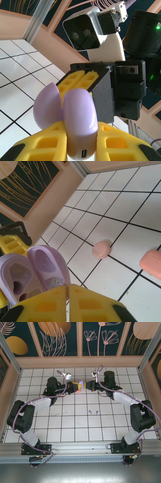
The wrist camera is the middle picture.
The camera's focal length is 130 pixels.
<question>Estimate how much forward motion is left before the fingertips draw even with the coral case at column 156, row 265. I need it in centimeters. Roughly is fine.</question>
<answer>12 cm or so.</answer>
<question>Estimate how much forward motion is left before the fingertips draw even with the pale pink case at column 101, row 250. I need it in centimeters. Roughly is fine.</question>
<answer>23 cm or so.</answer>
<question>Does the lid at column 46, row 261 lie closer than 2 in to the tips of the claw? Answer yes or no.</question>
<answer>Yes.</answer>
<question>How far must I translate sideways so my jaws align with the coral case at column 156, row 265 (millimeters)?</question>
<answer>Something like 160 mm right.</answer>
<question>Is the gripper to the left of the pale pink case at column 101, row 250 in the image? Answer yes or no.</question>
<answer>Yes.</answer>
